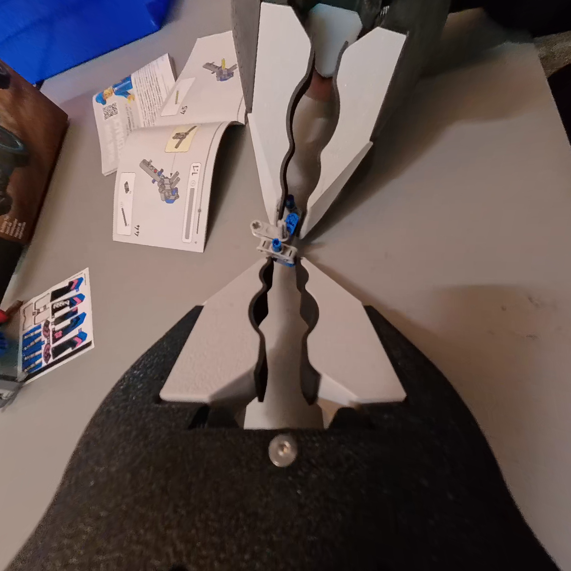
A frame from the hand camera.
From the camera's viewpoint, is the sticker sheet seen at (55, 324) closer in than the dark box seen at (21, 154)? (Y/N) Y
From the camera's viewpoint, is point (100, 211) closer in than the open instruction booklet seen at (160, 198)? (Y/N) N
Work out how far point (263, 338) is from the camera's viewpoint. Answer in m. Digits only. 0.081
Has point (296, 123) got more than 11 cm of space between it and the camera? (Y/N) Y
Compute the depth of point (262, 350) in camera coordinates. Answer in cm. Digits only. 7.8
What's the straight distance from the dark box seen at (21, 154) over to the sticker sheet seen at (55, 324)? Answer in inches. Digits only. 7.8
